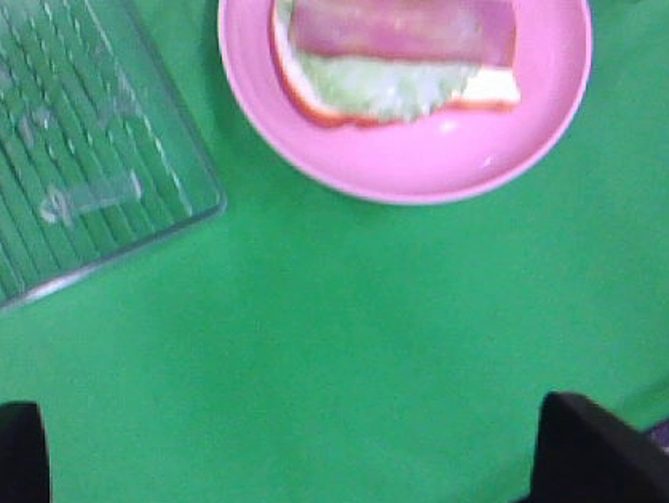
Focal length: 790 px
Give me the range from the camera to pixel (326, 37). Measure in centimeters. Leave out the unit. Answer: 43.5
Camera distance of pixel (32, 90) in centimeters? Leave out the unit. Answer: 43.5
distance from camera to pixel (403, 178) in centimeters? Leave out the unit. Answer: 44.7
What is the depth value of pixel (534, 109) in centimeters? Leave out the unit. Answer: 46.6
Where along the depth axis is pixel (475, 361), counting from the camera in centimeters? Leave out the unit. Answer: 44.8
how far away is pixel (77, 273) from the camera in this shot
Measure in centimeters. Leave out the unit. Answer: 41.7
